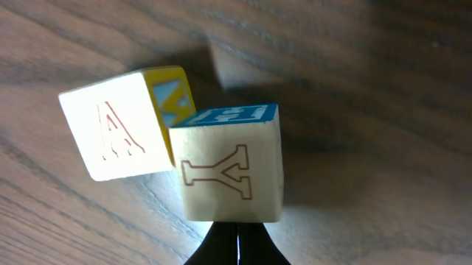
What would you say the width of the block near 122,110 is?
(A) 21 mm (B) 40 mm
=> (B) 40 mm
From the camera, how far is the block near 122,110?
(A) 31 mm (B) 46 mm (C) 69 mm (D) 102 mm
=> (C) 69 mm
